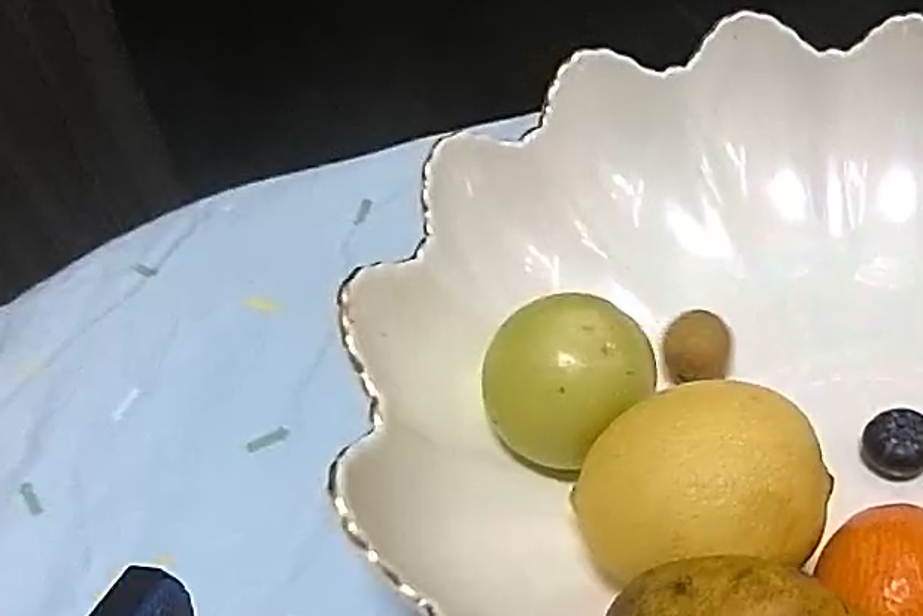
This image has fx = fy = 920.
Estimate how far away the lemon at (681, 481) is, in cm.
21.6
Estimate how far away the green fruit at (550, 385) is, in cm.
24.8
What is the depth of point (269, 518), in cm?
26.8
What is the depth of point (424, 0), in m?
0.525
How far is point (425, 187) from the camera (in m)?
0.269
